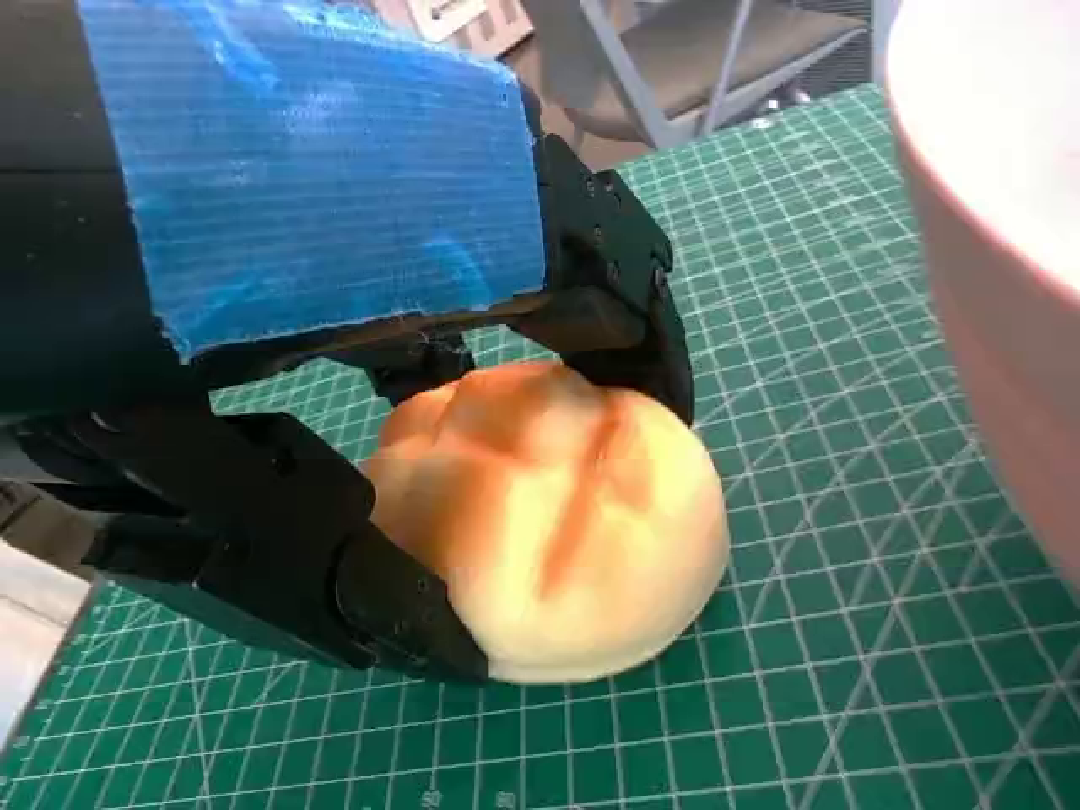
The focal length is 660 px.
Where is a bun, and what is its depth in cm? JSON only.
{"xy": [549, 515], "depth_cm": 11.7}
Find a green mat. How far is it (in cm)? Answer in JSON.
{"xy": [844, 675], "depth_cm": 12.3}
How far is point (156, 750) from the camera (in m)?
0.161
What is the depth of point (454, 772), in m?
0.134
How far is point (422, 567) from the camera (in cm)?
10.2
